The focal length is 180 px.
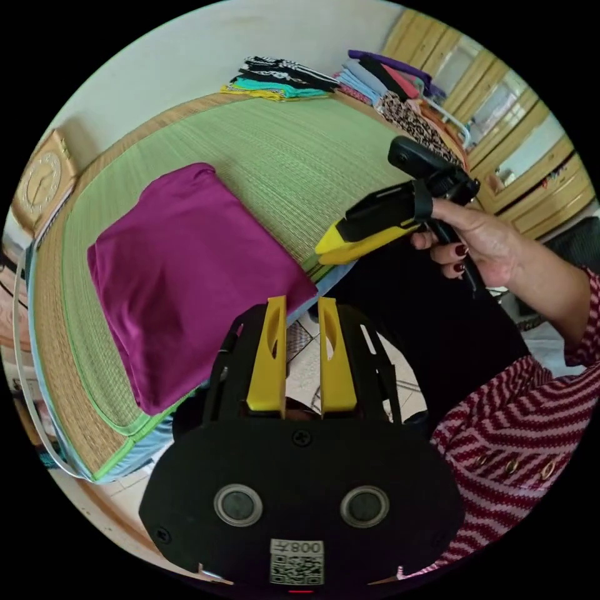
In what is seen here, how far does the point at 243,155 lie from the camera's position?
0.353 metres

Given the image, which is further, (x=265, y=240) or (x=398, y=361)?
(x=398, y=361)

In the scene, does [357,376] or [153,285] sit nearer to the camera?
[357,376]

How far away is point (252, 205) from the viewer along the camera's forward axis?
31.3 cm

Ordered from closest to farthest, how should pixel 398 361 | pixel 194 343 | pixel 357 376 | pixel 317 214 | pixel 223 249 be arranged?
pixel 357 376, pixel 194 343, pixel 223 249, pixel 317 214, pixel 398 361

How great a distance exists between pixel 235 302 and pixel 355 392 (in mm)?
219

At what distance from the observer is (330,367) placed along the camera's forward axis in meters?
0.077

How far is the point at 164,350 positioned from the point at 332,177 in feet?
1.636

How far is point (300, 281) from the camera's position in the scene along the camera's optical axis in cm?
25.6

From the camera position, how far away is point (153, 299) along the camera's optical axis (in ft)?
0.716

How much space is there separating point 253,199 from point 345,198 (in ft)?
0.670

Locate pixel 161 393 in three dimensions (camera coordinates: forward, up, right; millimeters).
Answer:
(187, -127, -207)

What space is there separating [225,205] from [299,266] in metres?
0.195

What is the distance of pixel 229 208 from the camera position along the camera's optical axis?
284mm

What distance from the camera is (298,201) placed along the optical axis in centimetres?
32.7

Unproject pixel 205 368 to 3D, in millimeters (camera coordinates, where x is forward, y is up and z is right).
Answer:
(214, -87, -135)

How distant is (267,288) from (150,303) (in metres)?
0.193

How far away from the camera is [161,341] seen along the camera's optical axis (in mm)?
207

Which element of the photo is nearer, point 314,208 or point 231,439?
point 231,439

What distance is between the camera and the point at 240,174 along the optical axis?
1.093 ft

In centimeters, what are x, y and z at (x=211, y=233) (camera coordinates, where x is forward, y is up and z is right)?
(26.7, 12.7, -16.0)

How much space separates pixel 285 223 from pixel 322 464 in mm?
340

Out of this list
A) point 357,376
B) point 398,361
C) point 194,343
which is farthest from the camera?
point 398,361
